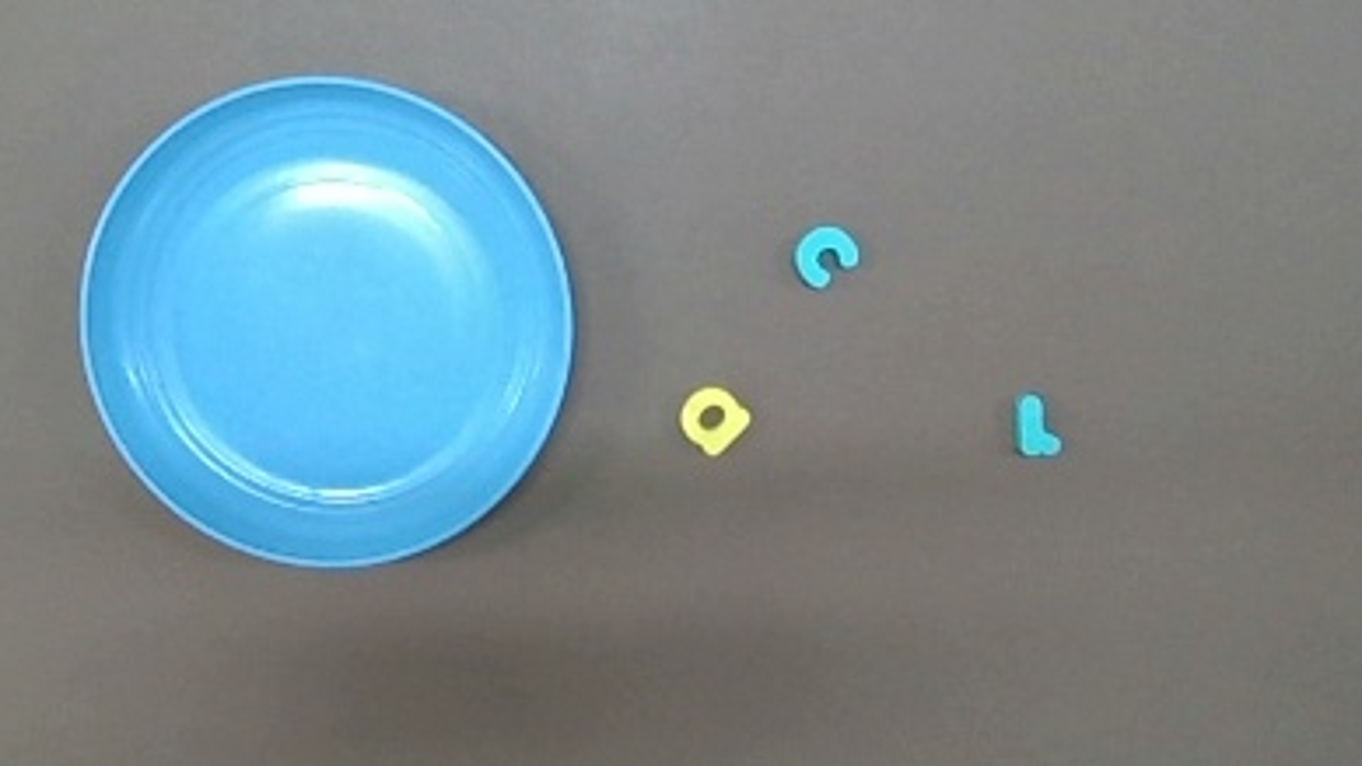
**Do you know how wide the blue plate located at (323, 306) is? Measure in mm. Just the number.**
199

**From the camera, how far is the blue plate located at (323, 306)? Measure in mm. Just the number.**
559

